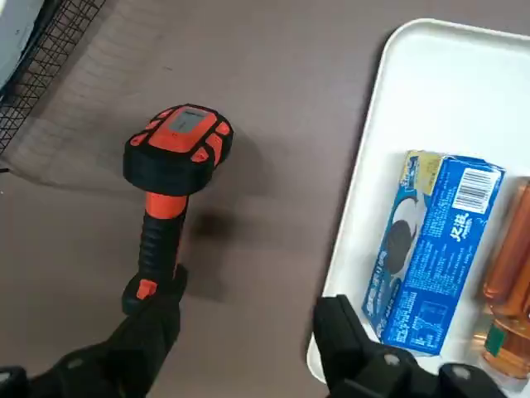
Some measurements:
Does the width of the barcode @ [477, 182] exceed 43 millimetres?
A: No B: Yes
A

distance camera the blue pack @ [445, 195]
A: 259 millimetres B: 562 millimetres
A

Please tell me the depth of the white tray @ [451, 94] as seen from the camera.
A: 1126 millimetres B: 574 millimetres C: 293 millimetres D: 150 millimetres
C

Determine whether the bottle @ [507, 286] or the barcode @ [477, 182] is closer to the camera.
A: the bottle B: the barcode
B

